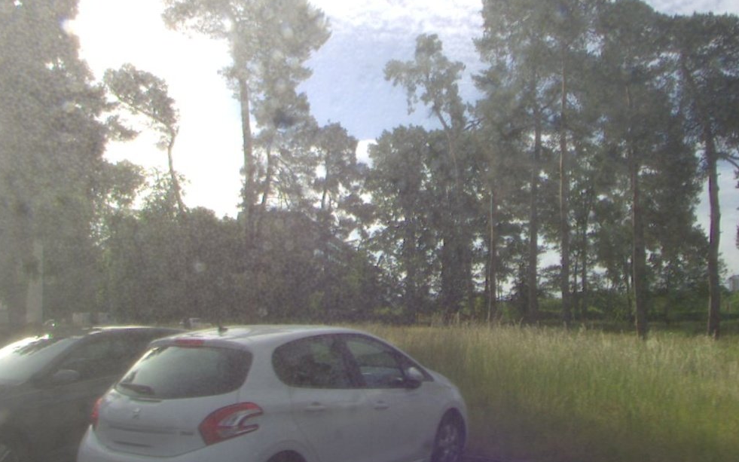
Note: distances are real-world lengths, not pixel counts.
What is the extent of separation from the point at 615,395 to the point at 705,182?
35956mm

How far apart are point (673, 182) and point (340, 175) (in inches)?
1065

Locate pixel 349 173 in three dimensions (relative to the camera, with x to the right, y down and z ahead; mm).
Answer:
(-1612, -4400, 60703)

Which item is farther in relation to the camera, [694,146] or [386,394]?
[694,146]

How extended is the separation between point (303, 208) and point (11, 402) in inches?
2209

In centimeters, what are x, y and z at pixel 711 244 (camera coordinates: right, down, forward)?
(2006, 82, 4358)

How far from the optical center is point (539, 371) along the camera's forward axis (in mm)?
12972

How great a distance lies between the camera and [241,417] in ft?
15.3

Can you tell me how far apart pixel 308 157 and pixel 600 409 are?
56961mm

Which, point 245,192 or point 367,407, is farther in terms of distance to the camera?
point 245,192

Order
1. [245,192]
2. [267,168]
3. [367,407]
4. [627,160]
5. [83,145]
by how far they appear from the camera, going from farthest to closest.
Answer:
[267,168] > [627,160] > [245,192] > [83,145] > [367,407]

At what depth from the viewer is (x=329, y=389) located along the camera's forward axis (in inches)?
218

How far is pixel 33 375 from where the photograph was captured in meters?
6.61

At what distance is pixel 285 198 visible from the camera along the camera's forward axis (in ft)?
213

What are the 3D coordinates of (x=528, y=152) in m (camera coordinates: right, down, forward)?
(9.64, -4.50, 45.62)

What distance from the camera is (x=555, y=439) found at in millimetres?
7523

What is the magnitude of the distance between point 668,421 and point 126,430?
19.0 ft

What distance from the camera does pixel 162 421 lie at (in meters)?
4.84

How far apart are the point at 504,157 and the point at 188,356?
4089 cm

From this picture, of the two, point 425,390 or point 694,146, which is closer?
point 425,390

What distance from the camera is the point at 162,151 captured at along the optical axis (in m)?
54.8

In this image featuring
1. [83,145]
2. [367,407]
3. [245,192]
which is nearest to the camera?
[367,407]

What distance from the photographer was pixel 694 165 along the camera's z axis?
4241 centimetres
